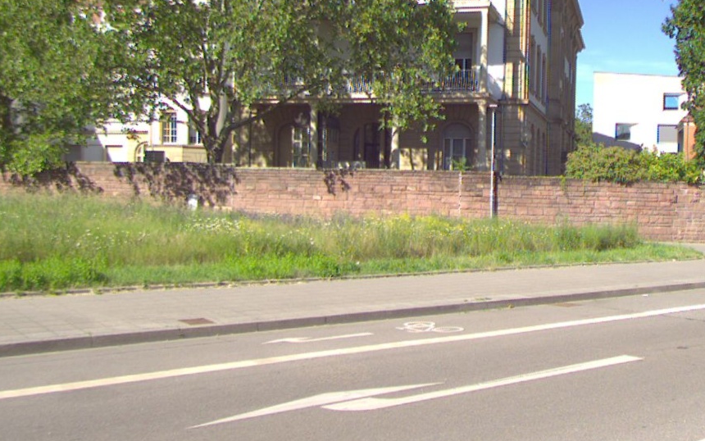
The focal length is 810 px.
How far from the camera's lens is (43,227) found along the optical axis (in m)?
13.9

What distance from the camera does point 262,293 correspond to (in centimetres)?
1206

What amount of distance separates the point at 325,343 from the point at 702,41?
35482 millimetres

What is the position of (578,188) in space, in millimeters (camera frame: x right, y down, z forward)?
(8357, -1118, 29457)

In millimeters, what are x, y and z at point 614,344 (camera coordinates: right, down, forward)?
(2946, 1342, 8953)

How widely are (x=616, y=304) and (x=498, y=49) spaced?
3105 cm

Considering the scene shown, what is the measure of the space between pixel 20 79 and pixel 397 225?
1755cm

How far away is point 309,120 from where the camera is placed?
42834 millimetres

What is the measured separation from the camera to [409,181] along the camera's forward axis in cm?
3037

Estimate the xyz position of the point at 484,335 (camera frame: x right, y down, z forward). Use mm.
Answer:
(1595, 1320, 9619)

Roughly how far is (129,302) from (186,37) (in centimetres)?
2229

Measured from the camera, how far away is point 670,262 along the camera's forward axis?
19.2 m

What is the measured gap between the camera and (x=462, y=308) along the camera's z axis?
12064 millimetres

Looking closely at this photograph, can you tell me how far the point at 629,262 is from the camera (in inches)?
730

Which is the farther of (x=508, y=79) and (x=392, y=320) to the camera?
(x=508, y=79)

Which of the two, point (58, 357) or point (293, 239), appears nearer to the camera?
point (58, 357)

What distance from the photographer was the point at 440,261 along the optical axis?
16306mm

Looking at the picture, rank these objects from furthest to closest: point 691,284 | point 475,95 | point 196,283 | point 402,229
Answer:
point 475,95 → point 402,229 → point 691,284 → point 196,283

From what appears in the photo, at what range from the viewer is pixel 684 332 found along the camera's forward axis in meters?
9.89

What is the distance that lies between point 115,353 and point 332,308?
132 inches

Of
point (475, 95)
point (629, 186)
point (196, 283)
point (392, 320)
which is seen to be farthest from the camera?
point (475, 95)

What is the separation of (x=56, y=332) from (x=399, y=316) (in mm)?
4442

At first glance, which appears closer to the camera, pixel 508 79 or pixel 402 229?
pixel 402 229
